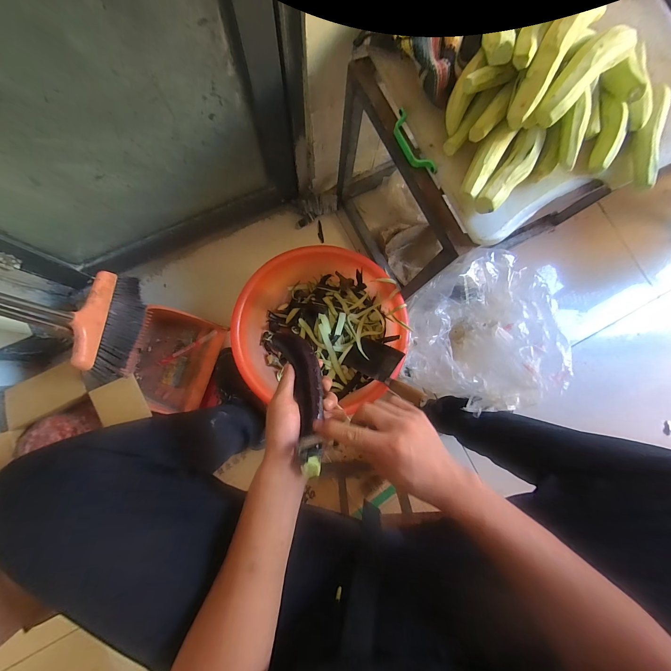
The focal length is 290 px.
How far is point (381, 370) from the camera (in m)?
0.68
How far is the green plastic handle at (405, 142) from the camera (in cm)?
49.8
